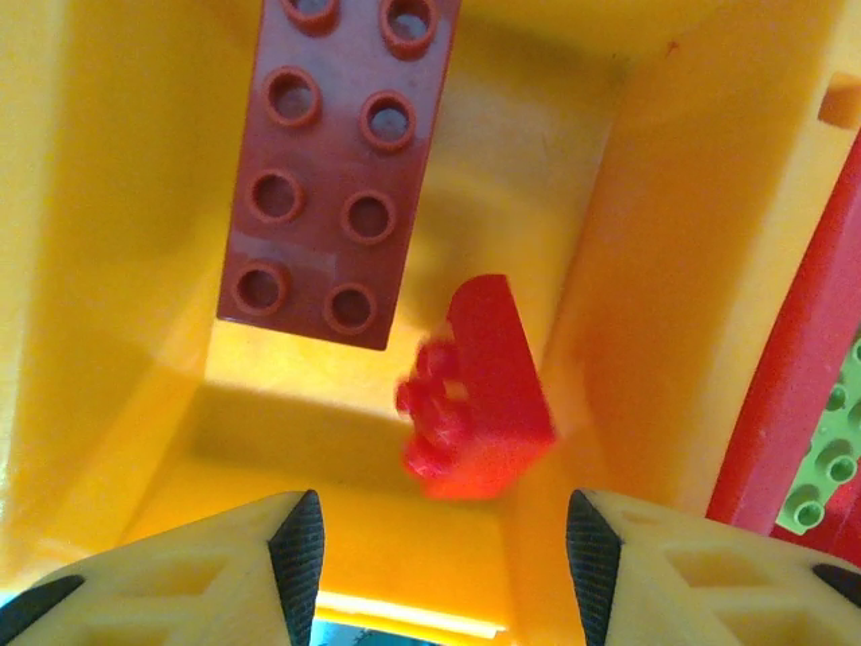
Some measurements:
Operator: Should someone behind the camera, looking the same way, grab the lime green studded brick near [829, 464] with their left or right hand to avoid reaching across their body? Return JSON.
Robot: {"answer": "right"}
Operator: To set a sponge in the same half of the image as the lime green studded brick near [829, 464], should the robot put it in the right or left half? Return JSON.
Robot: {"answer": "right"}
